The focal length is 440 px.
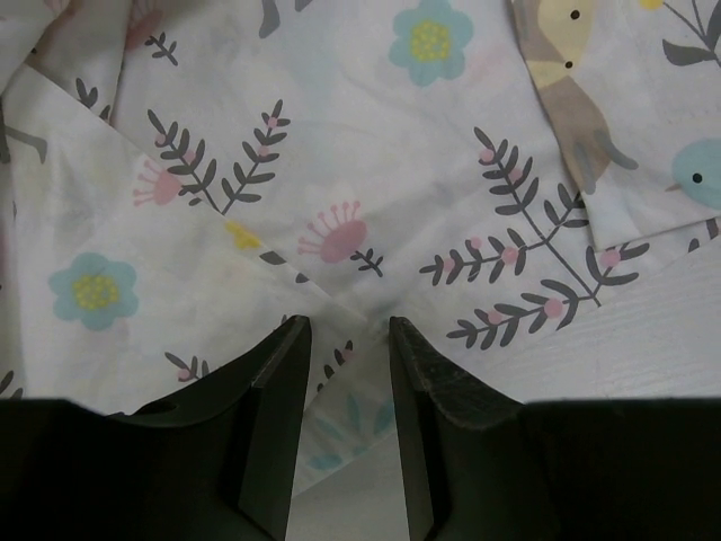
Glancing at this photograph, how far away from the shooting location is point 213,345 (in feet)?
0.51

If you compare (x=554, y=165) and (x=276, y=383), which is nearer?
(x=276, y=383)

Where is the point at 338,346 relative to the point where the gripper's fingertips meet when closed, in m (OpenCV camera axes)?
(-0.003, 0.007, 0.000)

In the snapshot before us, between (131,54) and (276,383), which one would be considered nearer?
(276,383)

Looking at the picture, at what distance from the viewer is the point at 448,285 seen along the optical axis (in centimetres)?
14.4

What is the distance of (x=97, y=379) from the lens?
0.16 m

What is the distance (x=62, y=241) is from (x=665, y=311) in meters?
0.20

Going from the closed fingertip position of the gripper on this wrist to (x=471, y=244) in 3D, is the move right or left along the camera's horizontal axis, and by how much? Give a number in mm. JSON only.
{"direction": "right", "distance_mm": 41}

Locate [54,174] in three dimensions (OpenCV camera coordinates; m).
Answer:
(-0.105, -0.035, 0.148)

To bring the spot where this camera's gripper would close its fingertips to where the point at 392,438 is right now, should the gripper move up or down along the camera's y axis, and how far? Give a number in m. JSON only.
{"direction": "down", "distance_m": 0.039}

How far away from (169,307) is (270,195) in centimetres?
5.3

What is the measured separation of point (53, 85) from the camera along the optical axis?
0.14 metres

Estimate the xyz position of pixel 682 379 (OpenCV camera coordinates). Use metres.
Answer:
(0.103, 0.033, 0.141)

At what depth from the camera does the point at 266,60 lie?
0.14m

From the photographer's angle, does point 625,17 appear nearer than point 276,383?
No

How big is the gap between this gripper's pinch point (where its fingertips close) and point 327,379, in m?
0.02

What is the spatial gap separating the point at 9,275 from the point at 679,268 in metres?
0.23

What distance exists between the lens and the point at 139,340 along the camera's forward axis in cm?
15.6

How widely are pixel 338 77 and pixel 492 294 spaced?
0.09 m

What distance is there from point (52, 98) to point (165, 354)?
0.09 metres

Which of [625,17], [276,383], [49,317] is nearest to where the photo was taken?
[276,383]

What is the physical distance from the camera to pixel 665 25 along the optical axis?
13.1 centimetres

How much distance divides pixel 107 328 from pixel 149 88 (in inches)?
3.34

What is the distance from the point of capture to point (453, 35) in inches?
5.39

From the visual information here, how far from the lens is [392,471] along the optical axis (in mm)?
152

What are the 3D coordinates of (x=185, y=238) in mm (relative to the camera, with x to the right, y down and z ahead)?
(-61, -13, 151)

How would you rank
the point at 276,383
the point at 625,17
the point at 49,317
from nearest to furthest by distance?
the point at 276,383 → the point at 625,17 → the point at 49,317
